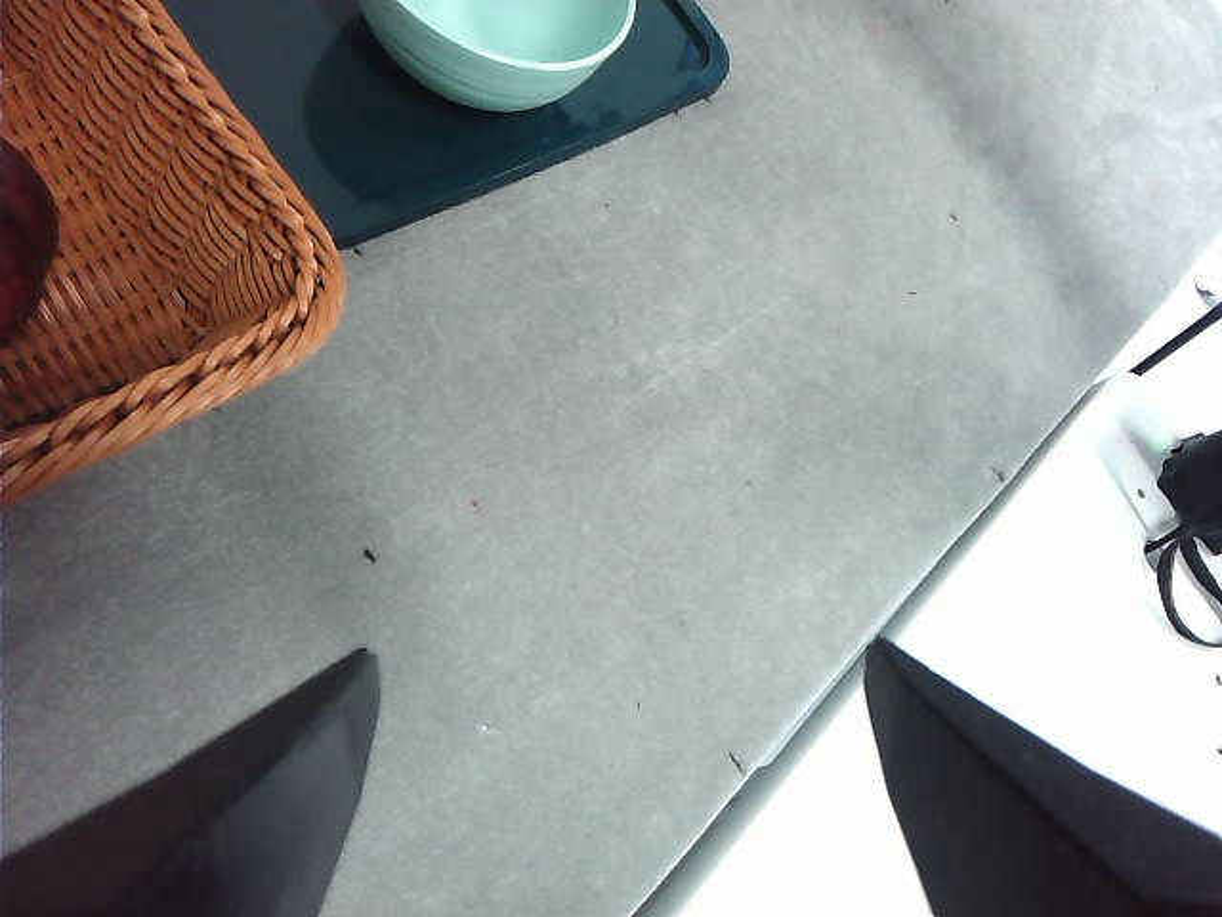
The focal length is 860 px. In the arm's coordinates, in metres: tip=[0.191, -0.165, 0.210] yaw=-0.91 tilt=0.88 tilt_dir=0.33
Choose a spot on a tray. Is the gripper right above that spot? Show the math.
Tray: at (384, 153)
Spot straight below the gripper: (416, 794)
Gap right in the picture ≈ -0.041 m
Gap up in the picture ≈ 0.246 m
Picture right, in the arm's axes = (cos(yaw), sin(yaw)) = (cos(-0.91), sin(-0.91)) = (0.614, -0.790)
Picture up, in the arm's axes = (-sin(yaw), cos(yaw)) = (0.790, 0.614)
Move = gap right * picture right + gap up * picture up = -0.041 * (0.614, -0.790) + 0.246 * (0.790, 0.614) = (0.169, 0.183) m
New position = tip + move = (0.191, -0.165) + (0.169, 0.183) = (0.360, 0.018) m
Distance to move = sqrt(0.169^2 + 0.183^2) = 0.249 m
Lined up (within 0.02 m)? 0.249 >= 0.02, so no
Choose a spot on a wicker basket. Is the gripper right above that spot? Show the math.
Wicker basket: at (197, 277)
Spot straight below the gripper: (416, 794)
Gap right in the picture ≈ -0.094 m
Gap up in the picture ≈ 0.156 m
Picture right, in the arm's axes = (cos(yaw), sin(yaw)) = (cos(-0.91), sin(-0.91)) = (0.614, -0.790)
Picture up, in the arm's axes = (-sin(yaw), cos(yaw)) = (0.790, 0.614)
Move = gap right * picture right + gap up * picture up = -0.094 * (0.614, -0.790) + 0.156 * (0.790, 0.614) = (0.066, 0.170) m
New position = tip + move = (0.191, -0.165) + (0.066, 0.170) = (0.257, 0.005) m
Distance to move = sqrt(0.066^2 + 0.170^2) = 0.182 m
Lined up (within 0.02 m)? 0.182 >= 0.02, so no
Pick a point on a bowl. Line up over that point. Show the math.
Bowl: at (493, 56)
Spot straight below the gripper: (416, 794)
Gap right in the picture ≈ -0.007 m, ignoring height (the point only appears right of the landing spot because of the viewpoint)
Gap up in the picture ≈ 0.264 m
Picture right, in the arm's axes = (cos(yaw), sin(yaw)) = (cos(-0.91), sin(-0.91)) = (0.614, -0.790)
Picture up, in the arm's axes = (-sin(yaw), cos(yaw)) = (0.790, 0.614)
Move = gap right * picture right + gap up * picture up = -0.007 * (0.614, -0.790) + 0.264 * (0.790, 0.614) = (0.204, 0.168) m
New position = tip + move = (0.191, -0.165) + (0.204, 0.168) = (0.395, 0.003) m
Distance to move = sqrt(0.204^2 + 0.168^2) = 0.264 m
Already lined up (within 0.02 m)? 0.264 >= 0.02, so no
